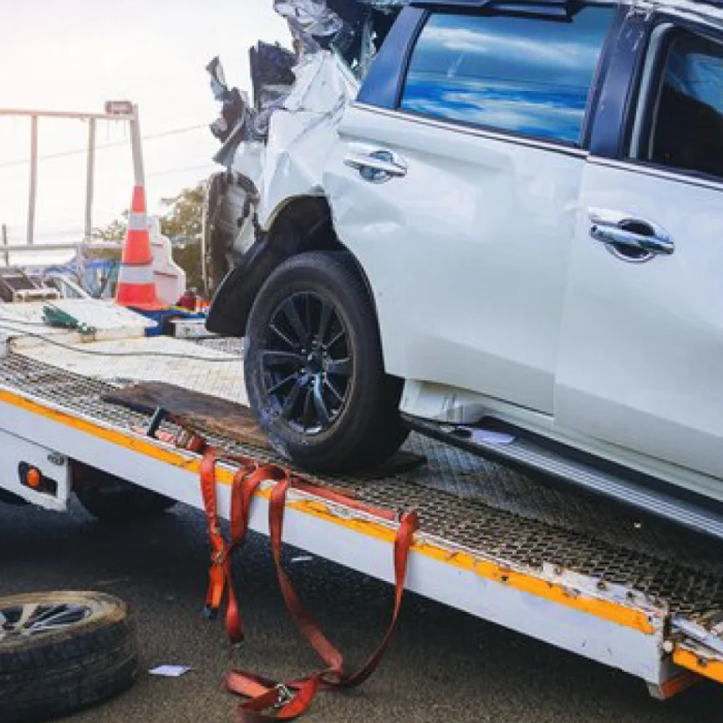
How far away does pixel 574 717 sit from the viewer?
384 cm

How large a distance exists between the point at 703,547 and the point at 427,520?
32.3 inches

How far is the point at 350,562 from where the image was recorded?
3.89 m

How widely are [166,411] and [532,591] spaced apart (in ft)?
6.21

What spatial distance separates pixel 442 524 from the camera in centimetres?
384

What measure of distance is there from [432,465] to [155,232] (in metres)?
5.14

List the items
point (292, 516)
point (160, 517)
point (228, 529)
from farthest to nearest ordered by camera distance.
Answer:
point (160, 517), point (228, 529), point (292, 516)

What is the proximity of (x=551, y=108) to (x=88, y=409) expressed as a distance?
2.33m

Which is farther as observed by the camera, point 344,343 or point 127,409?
point 127,409

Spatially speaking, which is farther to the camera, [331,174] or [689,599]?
[331,174]

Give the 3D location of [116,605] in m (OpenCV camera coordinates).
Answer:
(-0.82, 0.82, 4.25)

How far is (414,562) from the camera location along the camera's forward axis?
3681mm

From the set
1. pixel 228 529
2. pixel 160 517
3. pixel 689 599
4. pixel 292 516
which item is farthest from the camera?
pixel 160 517

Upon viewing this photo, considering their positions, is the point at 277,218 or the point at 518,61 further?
the point at 277,218

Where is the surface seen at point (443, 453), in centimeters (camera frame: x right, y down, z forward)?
(31, 35, 478)

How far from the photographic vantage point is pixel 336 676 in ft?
13.2

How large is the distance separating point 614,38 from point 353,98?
1.23 m

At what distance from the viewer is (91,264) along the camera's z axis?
28.8ft

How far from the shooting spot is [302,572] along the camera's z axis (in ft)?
18.2

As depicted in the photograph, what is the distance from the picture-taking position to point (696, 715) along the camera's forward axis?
3.72 meters

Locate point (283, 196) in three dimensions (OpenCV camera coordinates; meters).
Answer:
(-0.28, -0.59, 4.52)

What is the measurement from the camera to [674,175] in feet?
10.9

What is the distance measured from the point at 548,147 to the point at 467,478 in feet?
4.37
